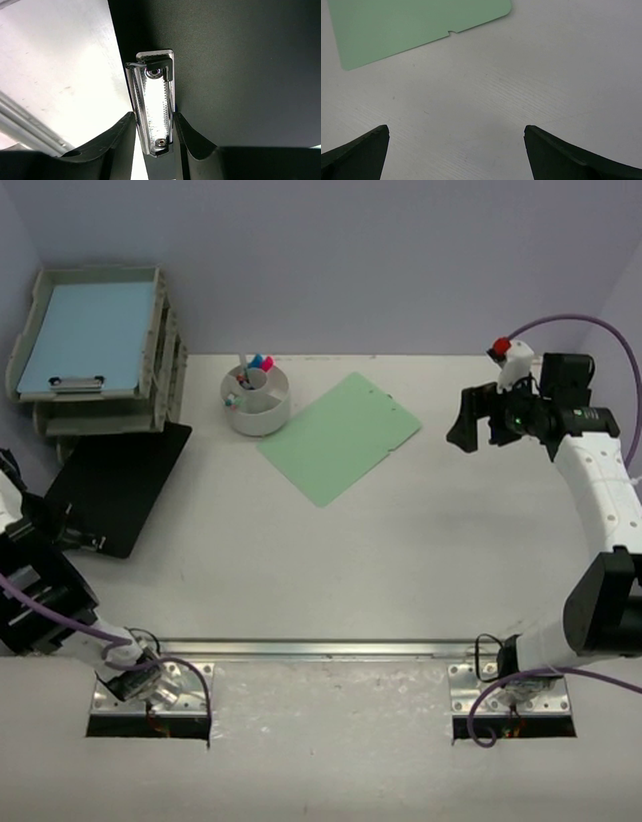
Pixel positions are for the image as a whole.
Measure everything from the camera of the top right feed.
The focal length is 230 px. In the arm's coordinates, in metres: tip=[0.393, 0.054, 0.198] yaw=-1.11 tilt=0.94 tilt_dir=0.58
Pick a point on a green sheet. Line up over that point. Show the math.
Green sheet: at (415, 6)
Where the gripper would land: (480, 122)
Offset right in the image ≈ -0.106 m
Offset up in the image ≈ 0.196 m
Image right, in the arm's axes = (cos(yaw), sin(yaw)) = (cos(-1.11), sin(-1.11)) = (0.445, -0.896)
Image up, in the arm's axes = (-sin(yaw), cos(yaw)) = (0.896, 0.445)
Move = offset right × image right + offset up × image up = -0.106 × (0.445, -0.896) + 0.196 × (0.896, 0.445) = (0.128, 0.182) m
Goal = tip + move = (0.393, 0.054) + (0.128, 0.182) = (0.521, 0.236) m
Length of the move = √(0.128² + 0.182²) = 0.223 m
Lined up to begin with (within 0.02 m)? 0.223 ≥ 0.02, so no
